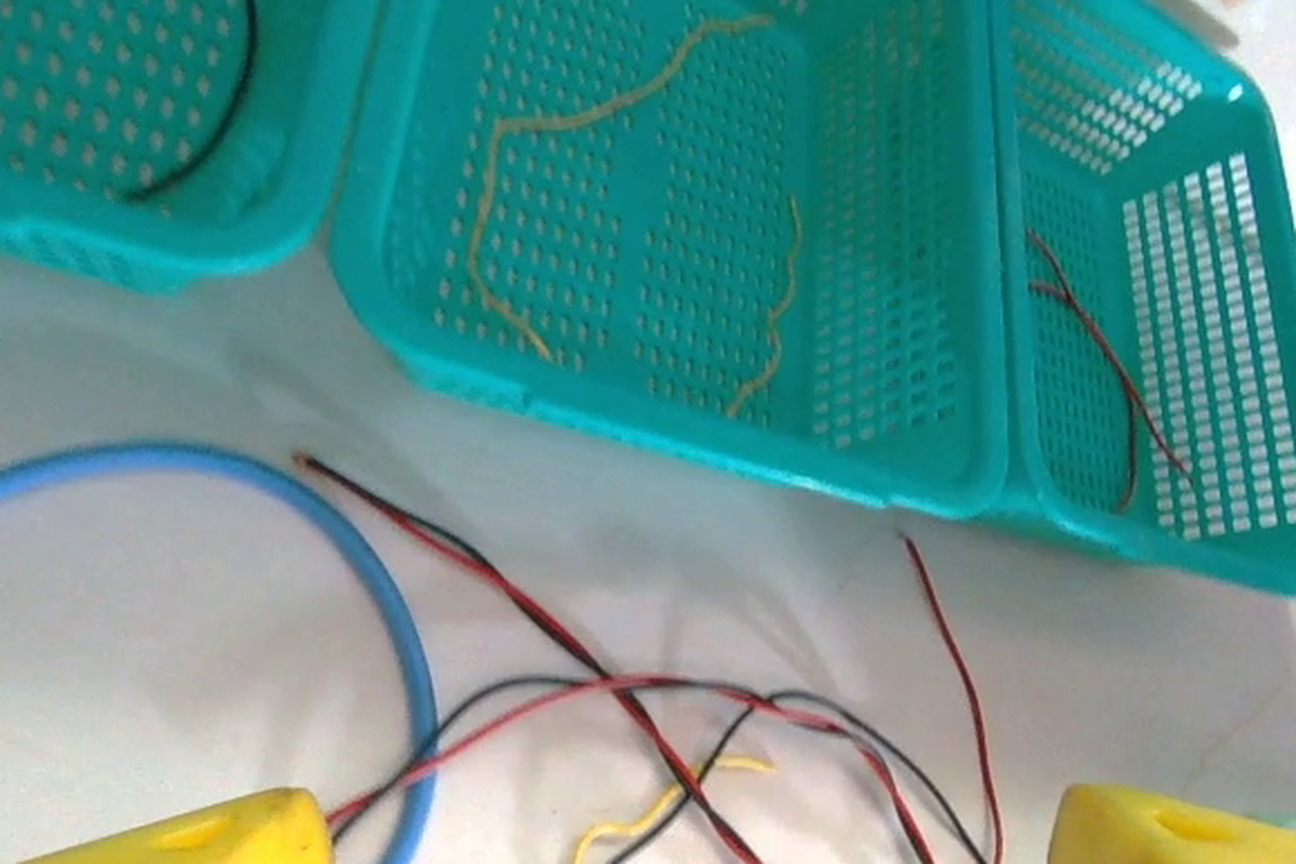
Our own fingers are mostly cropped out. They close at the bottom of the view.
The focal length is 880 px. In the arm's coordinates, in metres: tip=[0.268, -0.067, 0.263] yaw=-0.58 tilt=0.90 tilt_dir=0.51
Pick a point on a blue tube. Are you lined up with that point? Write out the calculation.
Blue tube: at (119, 459)
Spot straight below the gripper: (324, 809)
Error right in the image ≈ -0.078 m
Error up in the image ≈ 0.112 m
Image right, in the arm's axes = (cos(yaw), sin(yaw)) = (cos(-0.58), sin(-0.58)) = (0.836, -0.548)
Image up, in the arm's axes = (-sin(yaw), cos(yaw)) = (0.548, 0.836)
Move = error right · image right + error up · image up = -0.078 · (0.836, -0.548) + 0.112 · (0.548, 0.836) = (-0.004, 0.136) m
Goal = tip + move = (0.268, -0.067) + (-0.004, 0.136) = (0.264, 0.069) m
Distance to move = √((-0.004)² + 0.136²) = 0.136 m
Lined up (within 0.02 m)? 0.136 ≥ 0.02, so no
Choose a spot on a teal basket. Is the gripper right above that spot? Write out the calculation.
Teal basket: at (641, 227)
Spot straight below the gripper: (324, 809)
Error right in the image ≈ 0.114 m
Error up in the image ≈ 0.262 m
Image right, in the arm's axes = (cos(yaw), sin(yaw)) = (cos(-0.58), sin(-0.58)) = (0.836, -0.548)
Image up, in the arm's axes = (-sin(yaw), cos(yaw)) = (0.548, 0.836)
Move = error right · image right + error up · image up = 0.114 · (0.836, -0.548) + 0.262 · (0.548, 0.836) = (0.239, 0.157) m
Goal = tip + move = (0.268, -0.067) + (0.239, 0.157) = (0.507, 0.090) m
Distance to move = √(0.239² + 0.157²) = 0.286 m
Lined up (within 0.02 m)? 0.286 ≥ 0.02, so no
